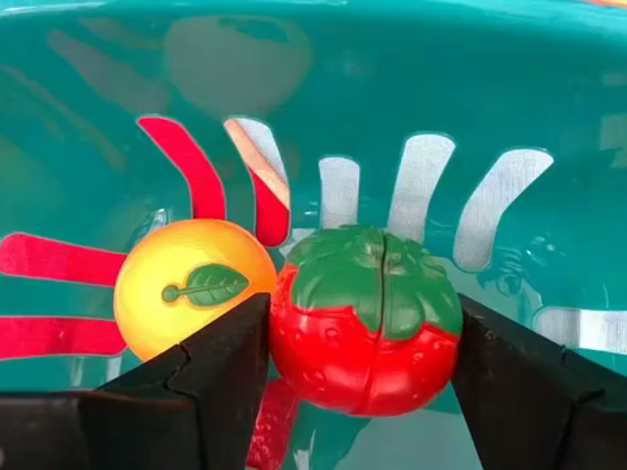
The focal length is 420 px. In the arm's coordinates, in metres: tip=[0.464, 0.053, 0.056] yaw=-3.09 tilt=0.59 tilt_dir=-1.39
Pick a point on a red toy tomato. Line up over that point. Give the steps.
Red toy tomato: at (365, 307)
Going straight down, the gripper lands at: (360, 313)
Offset right in the picture: about 0.001 m
Offset up in the picture: about 0.000 m
Picture right, in the arm's axes = (cos(yaw), sin(yaw)) = (cos(-3.09), sin(-3.09)) = (-0.999, -0.052)
Picture up, in the arm's axes = (-sin(yaw), cos(yaw)) = (0.052, -0.999)
Move = offset right * picture right + offset up * picture up = 0.001 * (-0.999, -0.052) + 0.000 * (0.052, -0.999) = (-0.001, 0.000) m
Target = tip + move = (0.464, 0.053) + (-0.001, 0.000) = (0.463, 0.053) m
Length of the move = sqrt((-0.001)^2 + 0.000^2) = 0.001 m
Lined up before the move (within 0.02 m)? 0.001 < 0.02, so yes
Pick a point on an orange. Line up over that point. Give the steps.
Orange: at (196, 266)
Going straight down, the gripper lands at: (360, 313)
Offset right in the picture: about -0.047 m
Offset up in the picture: about 0.014 m
Picture right, in the arm's axes = (cos(yaw), sin(yaw)) = (cos(-3.09), sin(-3.09)) = (-0.999, -0.052)
Picture up, in the arm's axes = (-sin(yaw), cos(yaw)) = (0.052, -0.999)
Move = offset right * picture right + offset up * picture up = -0.047 * (-0.999, -0.052) + 0.014 * (0.052, -0.999) = (0.048, -0.012) m
Target = tip + move = (0.464, 0.053) + (0.048, -0.012) = (0.512, 0.041) m
Length of the move = sqrt(0.048^2 + (-0.012)^2) = 0.049 m
Lined up before the move (within 0.02 m)? 0.049 >= 0.02, so no
